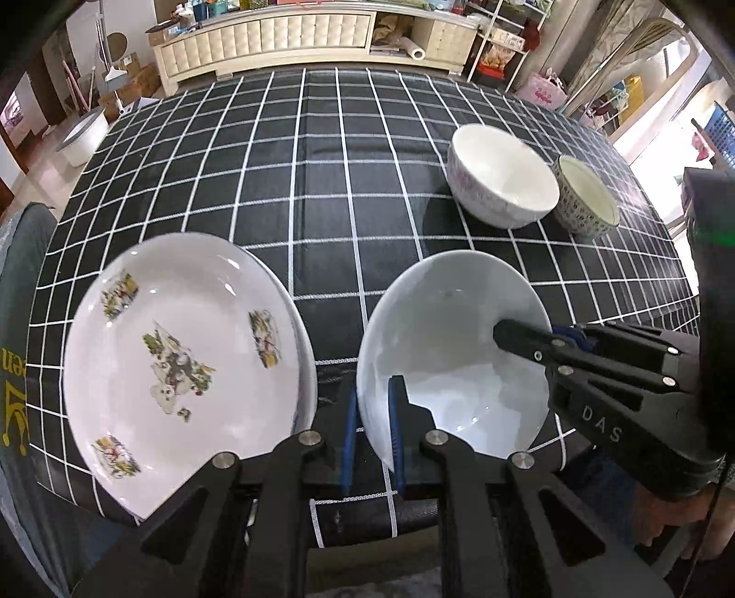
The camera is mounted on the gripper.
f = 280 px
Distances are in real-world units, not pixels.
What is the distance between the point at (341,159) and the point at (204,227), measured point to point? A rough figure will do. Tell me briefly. Around 14cm, point to point.
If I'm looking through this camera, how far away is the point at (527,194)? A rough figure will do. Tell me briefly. The depth is 23cm.
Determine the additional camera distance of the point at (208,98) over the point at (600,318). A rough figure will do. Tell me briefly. My estimate is 4cm.
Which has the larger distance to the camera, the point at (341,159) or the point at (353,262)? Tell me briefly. The point at (341,159) is more distant.
